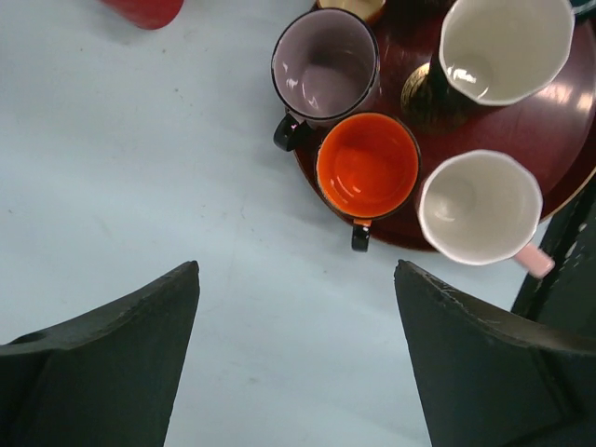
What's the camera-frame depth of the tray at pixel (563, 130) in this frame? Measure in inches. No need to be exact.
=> 13 inches.
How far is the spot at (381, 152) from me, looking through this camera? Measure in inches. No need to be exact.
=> 15 inches.
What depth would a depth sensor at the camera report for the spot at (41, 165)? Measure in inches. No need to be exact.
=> 19 inches.
